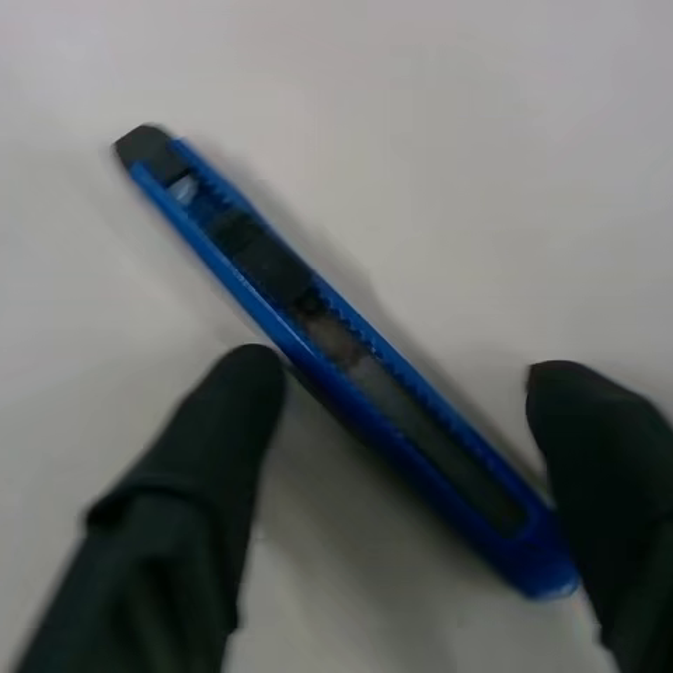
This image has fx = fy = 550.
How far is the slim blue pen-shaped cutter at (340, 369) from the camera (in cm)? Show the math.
Actual size: about 1.5 cm
Opposite edges: (318, 392), (376, 334)
Apparent size = sqrt((376 - 318)^2 + (392 - 334)^2) = 82 px
Depth = focal length * actual size / apparent size = 550 * 1.5 / 82 = 10.1 cm
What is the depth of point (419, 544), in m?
0.095
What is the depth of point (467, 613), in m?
0.090
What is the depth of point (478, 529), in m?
0.090
